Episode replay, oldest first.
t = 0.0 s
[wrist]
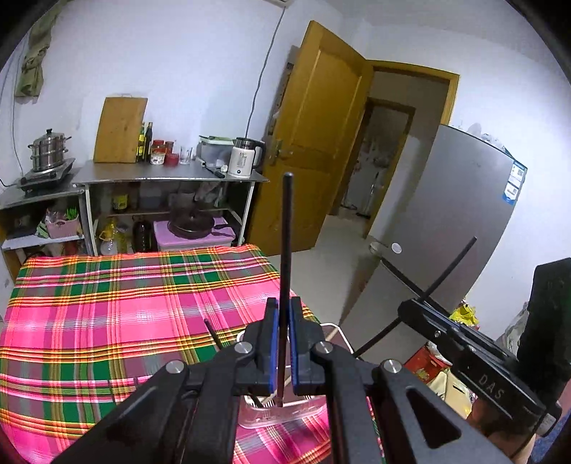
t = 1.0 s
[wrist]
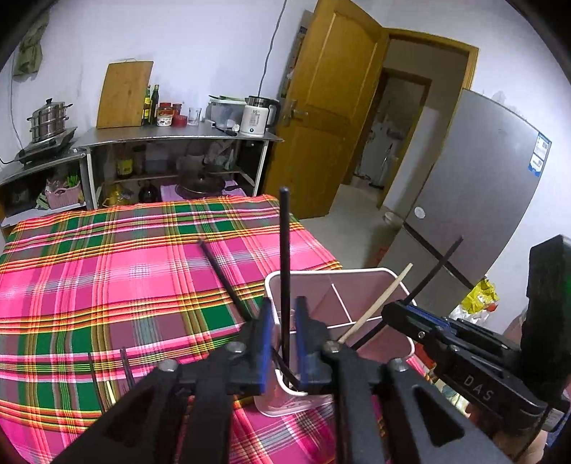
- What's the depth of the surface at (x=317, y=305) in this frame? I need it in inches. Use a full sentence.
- Along the camera's viewing axis, the surface at (x=317, y=305) is 8.6 inches out.
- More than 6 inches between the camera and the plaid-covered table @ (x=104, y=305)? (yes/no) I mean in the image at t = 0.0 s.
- yes
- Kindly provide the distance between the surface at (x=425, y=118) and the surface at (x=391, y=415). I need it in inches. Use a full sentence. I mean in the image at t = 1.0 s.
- The actual distance between the surface at (x=425, y=118) and the surface at (x=391, y=415) is close to 117.4 inches.
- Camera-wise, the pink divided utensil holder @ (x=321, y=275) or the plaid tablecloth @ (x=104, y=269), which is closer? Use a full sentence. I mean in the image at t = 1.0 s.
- Between the pink divided utensil holder @ (x=321, y=275) and the plaid tablecloth @ (x=104, y=269), the one that comes first in depth is the pink divided utensil holder.
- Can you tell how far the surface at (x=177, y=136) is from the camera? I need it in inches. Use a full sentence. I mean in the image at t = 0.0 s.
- The distance from the camera to the surface at (x=177, y=136) comes out to 51.3 inches.
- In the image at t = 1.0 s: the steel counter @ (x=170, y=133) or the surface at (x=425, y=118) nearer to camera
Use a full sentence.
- The nearer to the camera, of the steel counter @ (x=170, y=133) and the surface at (x=425, y=118), is the steel counter @ (x=170, y=133).
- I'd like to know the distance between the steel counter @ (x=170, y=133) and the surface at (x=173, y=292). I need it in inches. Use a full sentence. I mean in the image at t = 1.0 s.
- Between the steel counter @ (x=170, y=133) and the surface at (x=173, y=292), the distance is 38.5 inches.
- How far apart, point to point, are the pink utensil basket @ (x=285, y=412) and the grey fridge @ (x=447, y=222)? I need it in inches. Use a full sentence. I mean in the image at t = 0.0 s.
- The direct distance between the pink utensil basket @ (x=285, y=412) and the grey fridge @ (x=447, y=222) works out to 38.2 inches.
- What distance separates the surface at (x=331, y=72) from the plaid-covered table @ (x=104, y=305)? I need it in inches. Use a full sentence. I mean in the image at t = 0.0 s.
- The actual distance between the surface at (x=331, y=72) and the plaid-covered table @ (x=104, y=305) is close to 71.3 inches.
